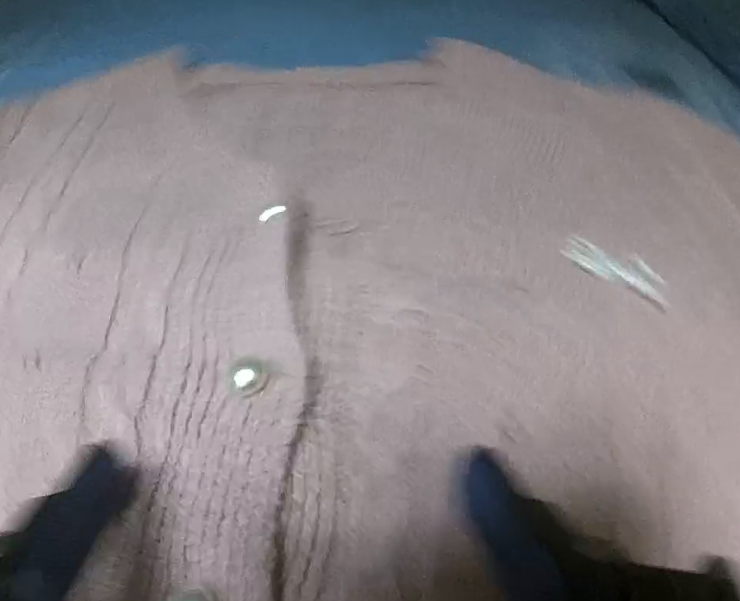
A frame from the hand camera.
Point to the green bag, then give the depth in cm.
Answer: This image doesn't seem to have a green bag in it.
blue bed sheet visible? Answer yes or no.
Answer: yes
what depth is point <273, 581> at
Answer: It's about 9.7 centimeters away.
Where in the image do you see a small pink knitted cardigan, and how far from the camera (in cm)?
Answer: <387, 334>, 14.1 centimeters
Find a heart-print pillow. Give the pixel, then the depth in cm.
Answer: I can't find the heart-print pillow in this picture.
